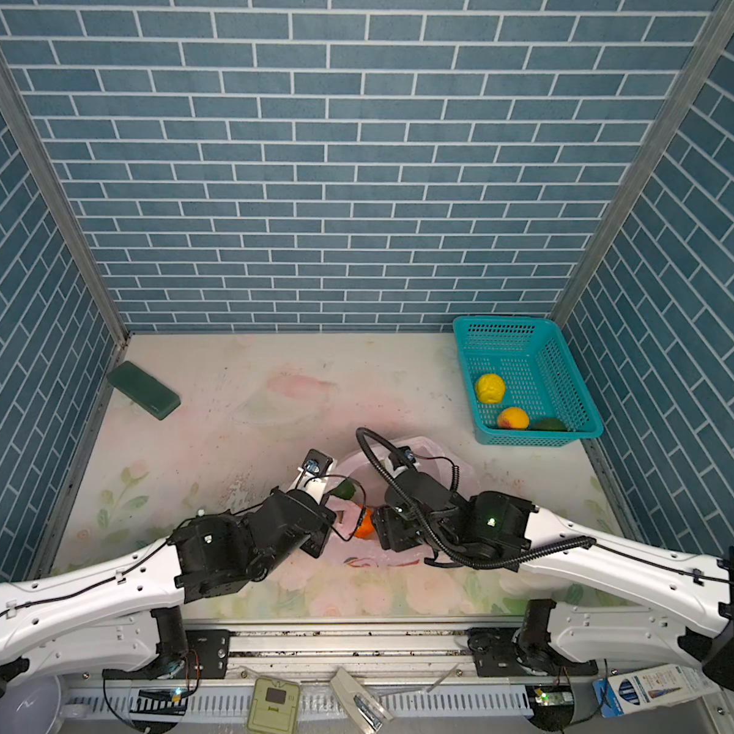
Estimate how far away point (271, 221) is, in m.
1.019
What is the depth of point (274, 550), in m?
0.531
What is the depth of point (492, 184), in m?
0.956
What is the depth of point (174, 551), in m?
0.500
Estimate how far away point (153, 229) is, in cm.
103.4
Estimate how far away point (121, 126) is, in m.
0.864
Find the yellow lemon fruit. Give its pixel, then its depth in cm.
(490, 387), 105.5 cm
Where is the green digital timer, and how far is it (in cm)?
(275, 705), 69.1 cm
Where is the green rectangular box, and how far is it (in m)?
(157, 399), 1.101 m
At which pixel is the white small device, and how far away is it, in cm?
(364, 708), 68.8 cm
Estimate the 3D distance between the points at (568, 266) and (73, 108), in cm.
114.1
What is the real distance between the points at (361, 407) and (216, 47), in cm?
76.6
